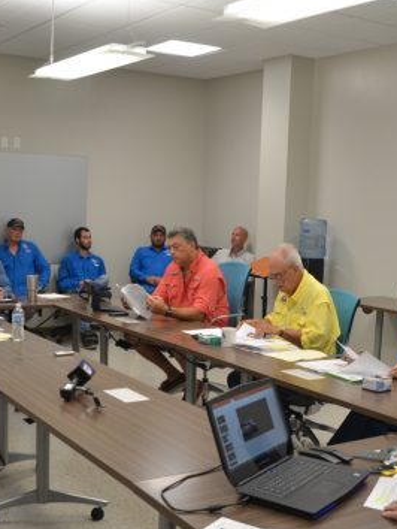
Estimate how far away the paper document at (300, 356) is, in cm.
366.8
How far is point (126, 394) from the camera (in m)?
2.918
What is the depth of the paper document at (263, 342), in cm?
394.1
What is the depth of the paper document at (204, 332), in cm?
424.6
